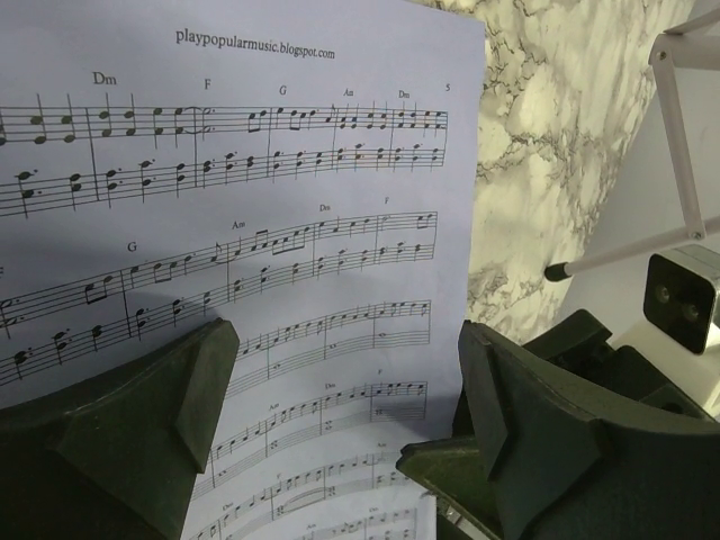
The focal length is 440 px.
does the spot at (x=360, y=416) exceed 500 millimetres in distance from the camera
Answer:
no
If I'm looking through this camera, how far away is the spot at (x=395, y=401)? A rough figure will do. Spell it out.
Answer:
two hundred twenty-two millimetres
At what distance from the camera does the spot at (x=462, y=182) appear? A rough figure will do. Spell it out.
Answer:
one hundred ninety-six millimetres
